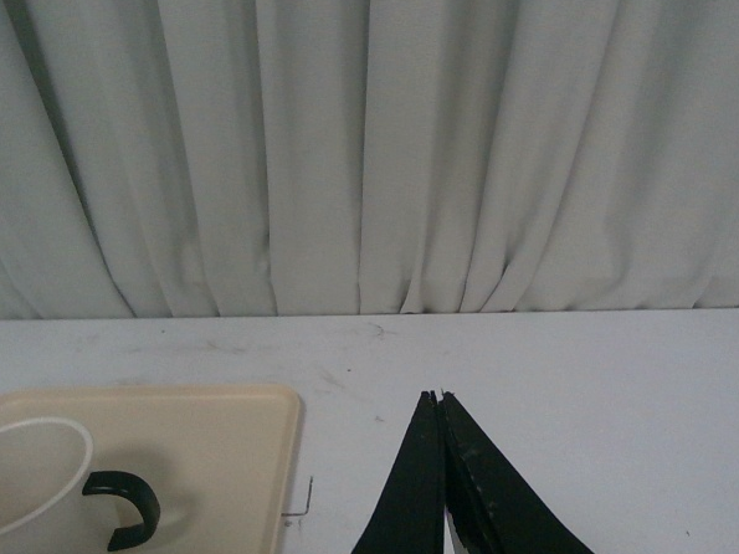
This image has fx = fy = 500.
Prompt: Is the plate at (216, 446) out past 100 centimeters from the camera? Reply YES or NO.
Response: NO

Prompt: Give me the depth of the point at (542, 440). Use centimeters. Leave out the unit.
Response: 44.4

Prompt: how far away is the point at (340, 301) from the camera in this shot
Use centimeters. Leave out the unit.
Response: 61.1

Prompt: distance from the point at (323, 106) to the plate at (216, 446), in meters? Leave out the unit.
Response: 0.328

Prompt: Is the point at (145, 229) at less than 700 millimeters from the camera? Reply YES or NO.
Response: YES

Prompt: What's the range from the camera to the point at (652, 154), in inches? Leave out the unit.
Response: 19.8

